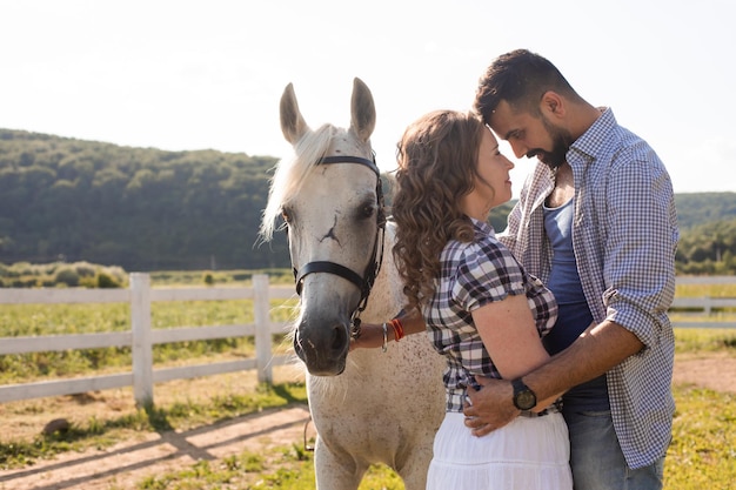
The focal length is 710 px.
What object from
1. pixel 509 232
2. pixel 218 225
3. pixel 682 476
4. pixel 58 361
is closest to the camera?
pixel 509 232

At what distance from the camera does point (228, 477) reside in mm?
5707

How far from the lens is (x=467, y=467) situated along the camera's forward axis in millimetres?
1803

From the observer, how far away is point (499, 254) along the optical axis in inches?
70.2

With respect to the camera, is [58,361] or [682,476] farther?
[58,361]

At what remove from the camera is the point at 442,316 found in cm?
184

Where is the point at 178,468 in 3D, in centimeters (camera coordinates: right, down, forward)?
(-161, 190, 606)

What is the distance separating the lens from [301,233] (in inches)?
99.8

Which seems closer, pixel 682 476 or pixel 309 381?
pixel 309 381

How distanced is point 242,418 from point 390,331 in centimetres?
582

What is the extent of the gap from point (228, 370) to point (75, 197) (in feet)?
241

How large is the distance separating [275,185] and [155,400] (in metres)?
6.69

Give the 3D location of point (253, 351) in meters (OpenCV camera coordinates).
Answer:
(-2.00, 1.86, 12.44)

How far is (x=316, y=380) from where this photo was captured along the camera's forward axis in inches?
117

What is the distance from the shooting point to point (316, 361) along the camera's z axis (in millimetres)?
2268

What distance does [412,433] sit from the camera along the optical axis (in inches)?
116

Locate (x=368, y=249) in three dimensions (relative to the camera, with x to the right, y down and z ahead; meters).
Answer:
(0.00, 0.02, 2.60)

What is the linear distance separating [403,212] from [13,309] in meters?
17.7

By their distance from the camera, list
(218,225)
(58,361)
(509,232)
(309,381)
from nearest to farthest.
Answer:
(509,232) → (309,381) → (58,361) → (218,225)

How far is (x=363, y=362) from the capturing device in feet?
9.62

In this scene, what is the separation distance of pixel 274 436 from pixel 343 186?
508 cm

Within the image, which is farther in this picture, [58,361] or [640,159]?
[58,361]

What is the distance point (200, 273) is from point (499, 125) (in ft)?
184
